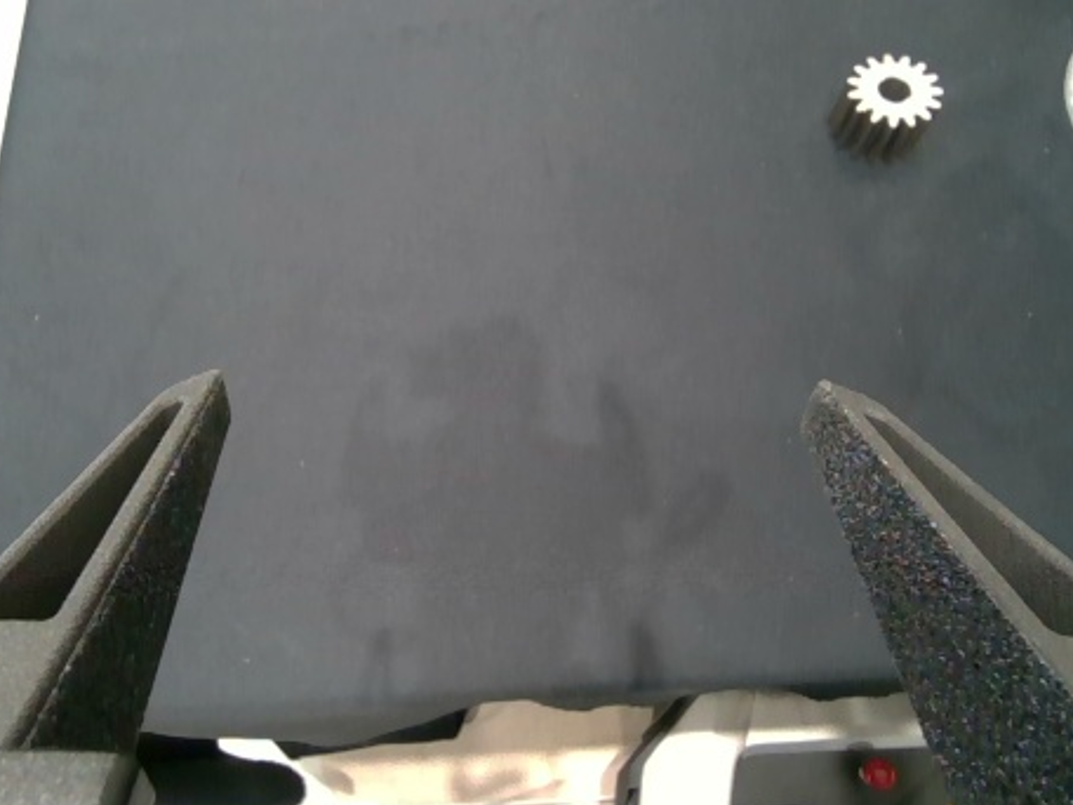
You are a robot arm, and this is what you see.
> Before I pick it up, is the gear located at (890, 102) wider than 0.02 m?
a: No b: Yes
b
